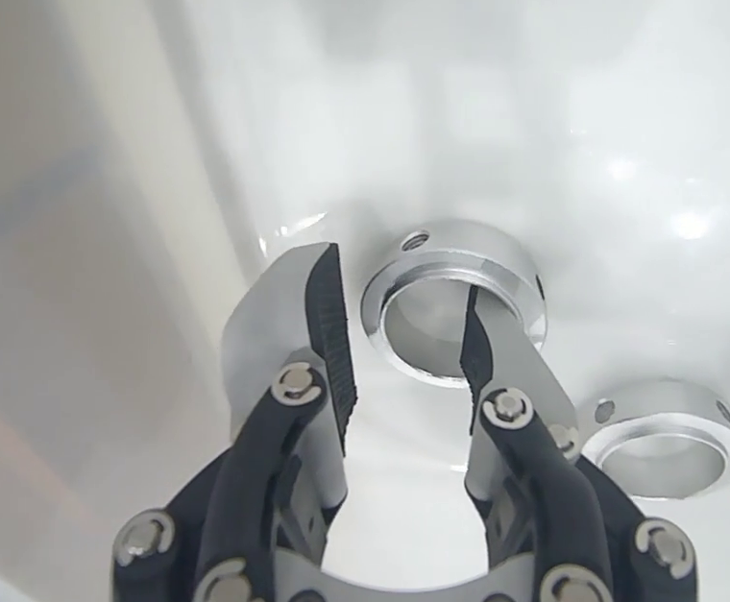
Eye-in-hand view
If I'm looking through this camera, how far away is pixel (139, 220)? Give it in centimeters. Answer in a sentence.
From the lens, pixel (139, 220) is about 13.8 centimeters away.

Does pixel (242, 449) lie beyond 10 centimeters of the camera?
no

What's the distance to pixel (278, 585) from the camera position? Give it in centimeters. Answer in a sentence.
In camera coordinates, pixel (278, 585) has a depth of 6.4 centimeters.

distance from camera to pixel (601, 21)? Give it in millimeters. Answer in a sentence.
Measured from the camera, pixel (601, 21) is 81 millimeters away.

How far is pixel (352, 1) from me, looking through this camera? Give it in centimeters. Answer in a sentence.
The camera sees pixel (352, 1) at a depth of 9.0 centimeters.

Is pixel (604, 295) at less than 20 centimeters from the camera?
yes

